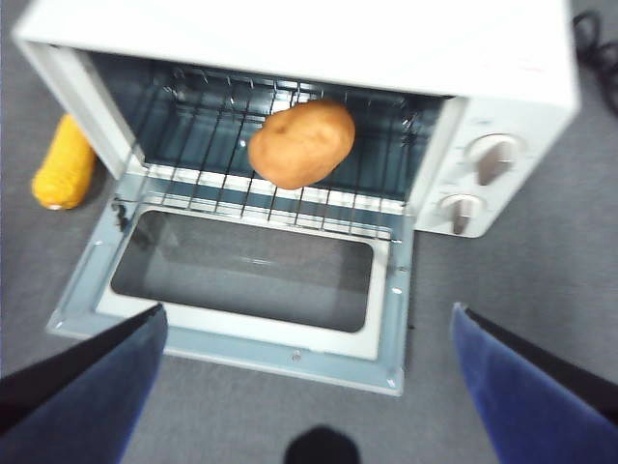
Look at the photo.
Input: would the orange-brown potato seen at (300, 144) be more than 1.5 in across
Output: Yes.
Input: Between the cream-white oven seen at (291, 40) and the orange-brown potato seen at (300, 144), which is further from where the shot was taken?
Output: orange-brown potato
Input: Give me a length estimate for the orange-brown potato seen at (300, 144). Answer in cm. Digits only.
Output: 9.0
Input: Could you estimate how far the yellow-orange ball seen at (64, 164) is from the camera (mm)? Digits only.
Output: 432
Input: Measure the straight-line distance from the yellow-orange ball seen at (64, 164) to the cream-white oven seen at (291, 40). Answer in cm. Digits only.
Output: 28.3
